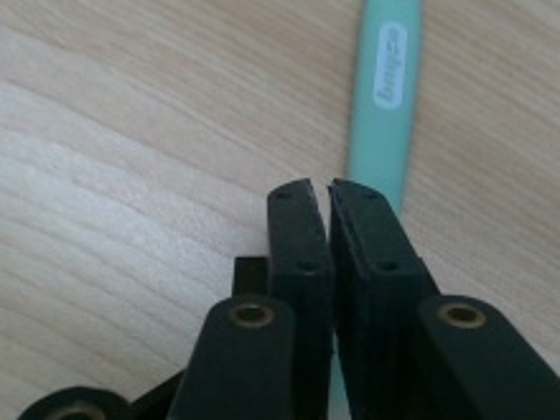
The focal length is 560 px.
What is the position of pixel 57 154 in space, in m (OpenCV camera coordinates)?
(-0.051, -0.013, 0.124)

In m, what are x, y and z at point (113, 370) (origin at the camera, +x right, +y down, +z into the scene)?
(-0.034, 0.032, 0.113)

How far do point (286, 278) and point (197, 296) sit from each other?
4.9 cm

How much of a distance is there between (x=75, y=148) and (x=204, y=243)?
3.7cm

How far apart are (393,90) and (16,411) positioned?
106mm

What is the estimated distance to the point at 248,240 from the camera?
0.123 m

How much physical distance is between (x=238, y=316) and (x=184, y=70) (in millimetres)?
81

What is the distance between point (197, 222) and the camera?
123mm

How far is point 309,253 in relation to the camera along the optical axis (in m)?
0.079

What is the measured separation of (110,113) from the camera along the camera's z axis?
0.422 ft

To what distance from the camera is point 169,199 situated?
12.4 centimetres

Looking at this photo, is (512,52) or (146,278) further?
(512,52)

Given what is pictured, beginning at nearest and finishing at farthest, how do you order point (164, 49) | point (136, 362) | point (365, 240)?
point (365, 240), point (136, 362), point (164, 49)

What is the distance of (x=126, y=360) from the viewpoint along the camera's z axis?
0.373ft

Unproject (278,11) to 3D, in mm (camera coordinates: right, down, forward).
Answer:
(0, -51, 141)

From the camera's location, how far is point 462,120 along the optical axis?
137 mm

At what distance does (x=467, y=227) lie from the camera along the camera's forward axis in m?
0.129

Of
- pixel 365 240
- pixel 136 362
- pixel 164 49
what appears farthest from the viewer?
pixel 164 49

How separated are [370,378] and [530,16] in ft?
0.388

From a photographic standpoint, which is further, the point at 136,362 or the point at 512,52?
the point at 512,52

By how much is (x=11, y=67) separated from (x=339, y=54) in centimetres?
8.0

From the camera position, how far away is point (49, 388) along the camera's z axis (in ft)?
0.363

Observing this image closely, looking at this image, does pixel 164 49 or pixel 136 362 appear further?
pixel 164 49
